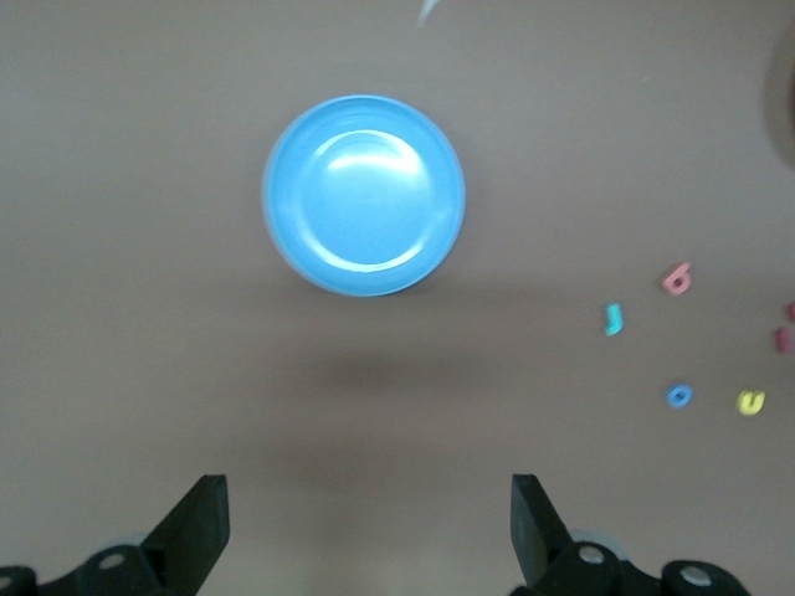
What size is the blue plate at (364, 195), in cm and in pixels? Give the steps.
Physical span ≈ 20.0 cm
Opposite edges: (363, 94), (363, 297)
Span in the image = 297 - 94 = 203 px
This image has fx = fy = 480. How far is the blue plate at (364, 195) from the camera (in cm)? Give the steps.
Depth = focal length · physical span / span in the image = 480 · 20.0 / 203 = 47.3 cm
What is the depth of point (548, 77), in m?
0.477
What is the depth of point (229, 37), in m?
0.469
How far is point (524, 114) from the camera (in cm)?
48.5
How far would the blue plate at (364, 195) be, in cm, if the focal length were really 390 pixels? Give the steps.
Depth = focal length · physical span / span in the image = 390 · 20.0 / 203 = 38.4 cm
